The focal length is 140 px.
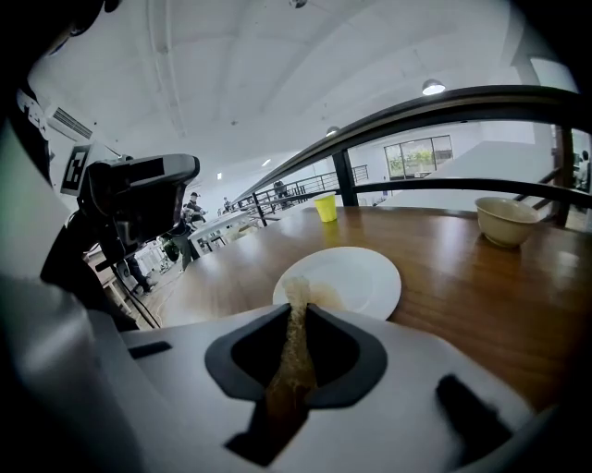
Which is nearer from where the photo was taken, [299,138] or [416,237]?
[416,237]

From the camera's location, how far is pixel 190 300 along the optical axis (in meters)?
0.23

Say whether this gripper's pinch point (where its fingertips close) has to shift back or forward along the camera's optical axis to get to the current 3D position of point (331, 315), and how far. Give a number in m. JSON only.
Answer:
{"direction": "back", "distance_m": 0.025}

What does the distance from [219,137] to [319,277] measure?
14.984 ft

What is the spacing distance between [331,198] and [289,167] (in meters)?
0.55

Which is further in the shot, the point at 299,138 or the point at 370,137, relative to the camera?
the point at 299,138

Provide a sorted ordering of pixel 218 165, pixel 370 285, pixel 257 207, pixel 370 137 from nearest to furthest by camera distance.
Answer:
1. pixel 370 285
2. pixel 370 137
3. pixel 257 207
4. pixel 218 165

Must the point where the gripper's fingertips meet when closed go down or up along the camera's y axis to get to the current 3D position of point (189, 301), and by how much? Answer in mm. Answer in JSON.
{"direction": "down", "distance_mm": 80}

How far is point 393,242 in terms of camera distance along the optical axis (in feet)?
0.69

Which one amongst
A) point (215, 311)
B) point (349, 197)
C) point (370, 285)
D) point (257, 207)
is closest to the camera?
point (370, 285)

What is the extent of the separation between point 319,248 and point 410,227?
18.7 centimetres

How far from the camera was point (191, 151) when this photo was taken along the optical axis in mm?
2955

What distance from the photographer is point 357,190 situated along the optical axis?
529 mm

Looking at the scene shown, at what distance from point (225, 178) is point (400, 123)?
4.68 m

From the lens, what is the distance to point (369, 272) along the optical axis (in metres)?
0.16

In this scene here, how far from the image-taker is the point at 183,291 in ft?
0.89

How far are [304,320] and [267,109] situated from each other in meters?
4.84

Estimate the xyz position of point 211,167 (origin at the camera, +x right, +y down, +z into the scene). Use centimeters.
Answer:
(-256.6, -203.7, 348.0)

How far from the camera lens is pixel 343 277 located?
170 millimetres

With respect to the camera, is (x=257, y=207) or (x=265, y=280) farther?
(x=257, y=207)

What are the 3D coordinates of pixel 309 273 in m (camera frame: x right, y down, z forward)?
(0.016, 0.054, 0.197)

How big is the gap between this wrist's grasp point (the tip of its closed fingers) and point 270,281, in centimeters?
12.5

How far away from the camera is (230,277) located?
0.27m

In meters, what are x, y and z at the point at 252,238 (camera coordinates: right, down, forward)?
(-0.171, 0.008, 0.501)

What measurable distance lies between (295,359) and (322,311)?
0.05 meters

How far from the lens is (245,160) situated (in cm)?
375.9

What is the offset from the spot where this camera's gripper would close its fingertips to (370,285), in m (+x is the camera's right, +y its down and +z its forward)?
(0.087, 0.001, 0.035)
